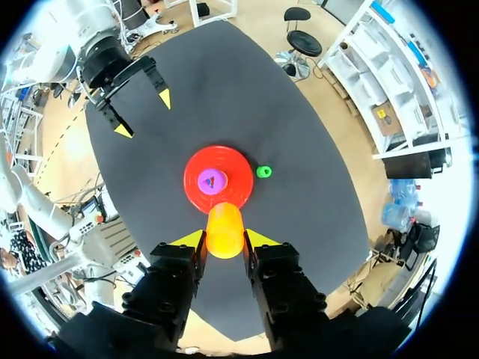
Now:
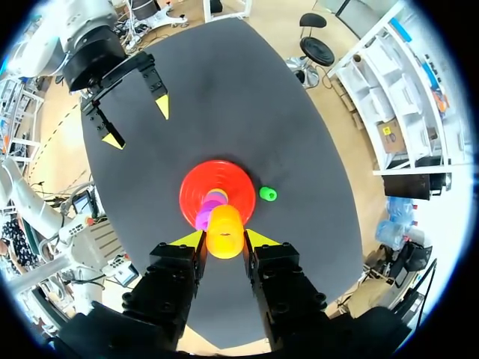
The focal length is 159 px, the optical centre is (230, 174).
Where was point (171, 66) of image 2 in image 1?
[168, 67]
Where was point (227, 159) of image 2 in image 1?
[224, 144]
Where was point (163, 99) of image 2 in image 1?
[165, 93]
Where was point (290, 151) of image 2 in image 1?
[282, 133]
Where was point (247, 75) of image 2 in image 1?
[237, 69]
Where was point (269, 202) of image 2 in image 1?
[265, 178]
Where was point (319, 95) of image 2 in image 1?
[311, 86]
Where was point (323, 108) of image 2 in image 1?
[316, 97]
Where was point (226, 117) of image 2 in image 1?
[221, 107]
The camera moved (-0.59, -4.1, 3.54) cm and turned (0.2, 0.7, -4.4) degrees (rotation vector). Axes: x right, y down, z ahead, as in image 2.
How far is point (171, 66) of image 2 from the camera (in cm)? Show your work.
In image 1: (168, 67)
Lens distortion: too large to triangulate
Depth by eye ≈ 35.7 cm
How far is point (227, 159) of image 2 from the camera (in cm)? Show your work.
In image 1: (224, 144)
Lens distortion: small
Without the rotation = (224, 144) rotated by (-0.2, -0.7, 4.4) degrees = (224, 144)
Disparity in y = 144 - 159 = -15 px
Pixels from centre = 144 - 174 = -30 px
Depth = (focal length · move down - pixels from centre · move ahead) / disparity = (159 · (-4.1) - (-30) · 3.54) / (-15) = (-651.9 - (-106.2)) / (-15) = -545.7 / (-15) = 36.4 cm
